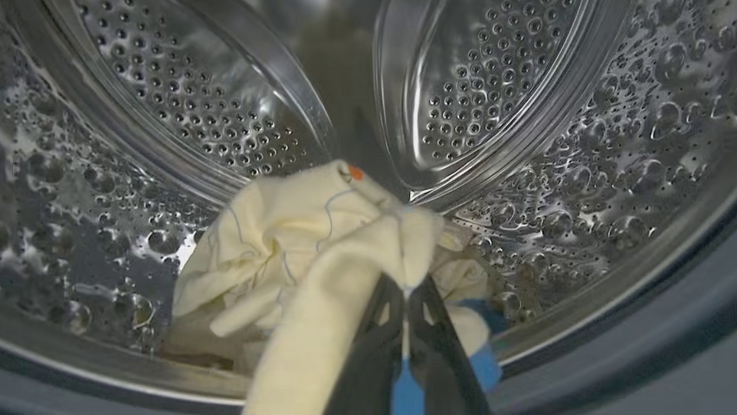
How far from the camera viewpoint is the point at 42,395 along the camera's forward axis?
0.143 m

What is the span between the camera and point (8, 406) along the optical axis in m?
0.138

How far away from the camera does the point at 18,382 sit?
141 mm

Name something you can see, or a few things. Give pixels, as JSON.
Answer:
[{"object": "clothes", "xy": [299, 263]}, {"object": "steel drum", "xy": [528, 72]}]

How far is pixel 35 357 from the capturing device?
14.5 centimetres

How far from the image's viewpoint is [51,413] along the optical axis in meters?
0.142

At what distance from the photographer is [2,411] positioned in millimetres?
136

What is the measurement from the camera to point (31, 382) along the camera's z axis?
142 millimetres
